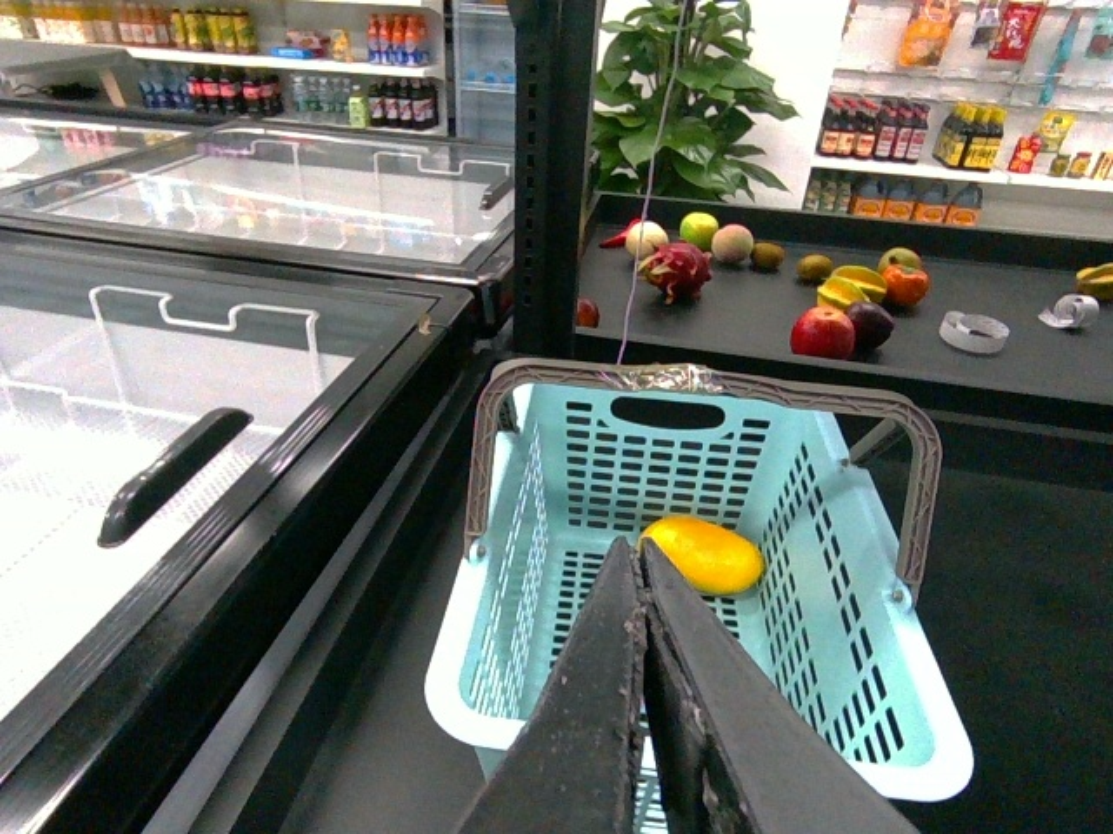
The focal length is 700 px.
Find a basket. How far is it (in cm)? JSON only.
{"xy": [574, 476], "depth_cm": 72.5}
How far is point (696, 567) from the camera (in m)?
0.681
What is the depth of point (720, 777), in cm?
6.1
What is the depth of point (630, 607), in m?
0.081
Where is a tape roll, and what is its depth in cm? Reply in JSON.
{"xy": [976, 334], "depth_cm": 120.9}
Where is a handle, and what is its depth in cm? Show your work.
Location: (199, 443)
Endpoints: (97, 539), (234, 409)
Apparent span = √((234 - 97)² + (539 - 409)²) = 189 px
Physical span ≈ 16.4 cm
Depth = focal length × physical span / apparent span = 700 × 16.4 / 189 = 60.7 cm
